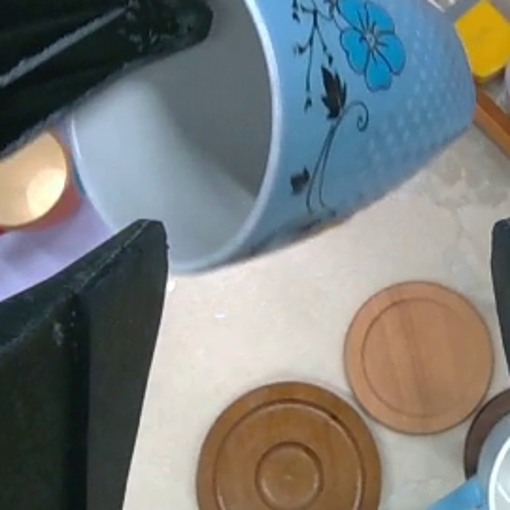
**Hey, how wide's the bare light brown coaster at (420,350)? [inches]**
3.5 inches

**What's the distance from my viewpoint to the pale blue cup at (327,82)? [inches]**
6.2 inches

